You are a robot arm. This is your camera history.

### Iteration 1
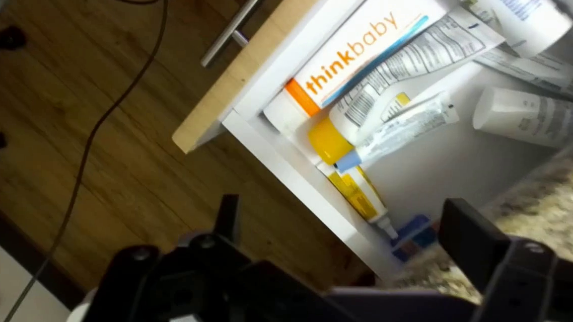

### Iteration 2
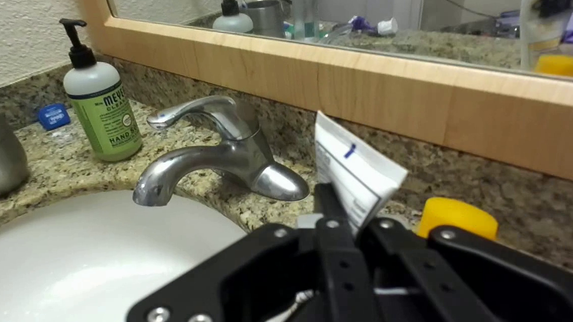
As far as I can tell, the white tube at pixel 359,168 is 144 millimeters from the camera.
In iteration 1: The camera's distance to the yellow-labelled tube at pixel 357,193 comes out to 344 millimeters.
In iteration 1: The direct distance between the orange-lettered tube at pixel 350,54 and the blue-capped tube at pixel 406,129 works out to 83 millimeters.
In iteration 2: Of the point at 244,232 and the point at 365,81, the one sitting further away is the point at 244,232.
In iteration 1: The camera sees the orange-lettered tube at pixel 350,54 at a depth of 311 millimeters.
